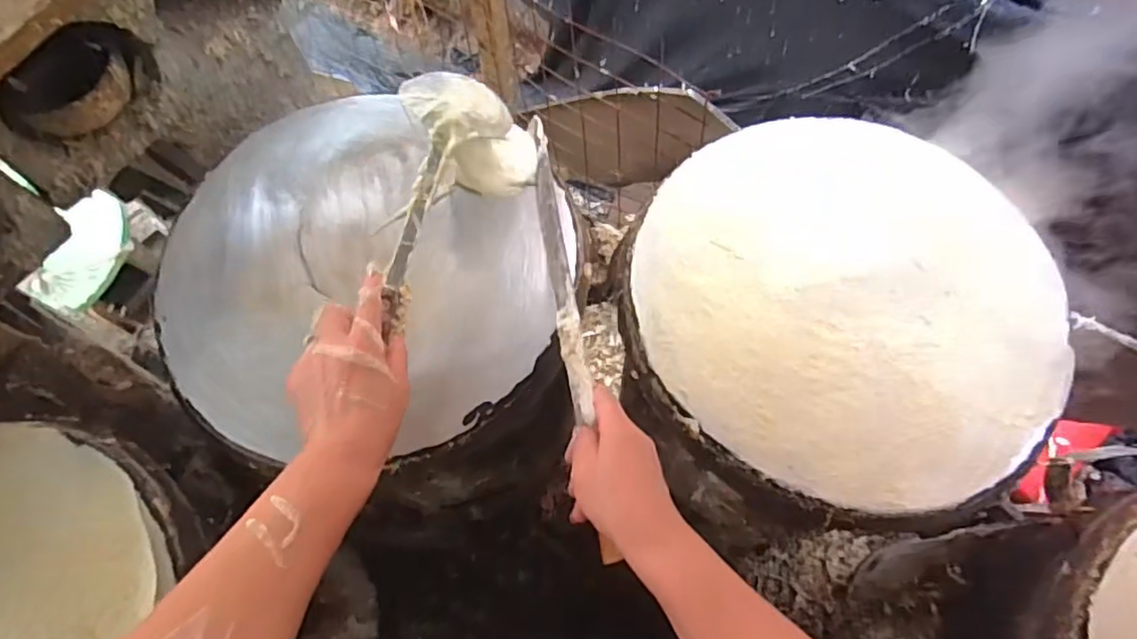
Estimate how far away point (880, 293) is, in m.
0.555
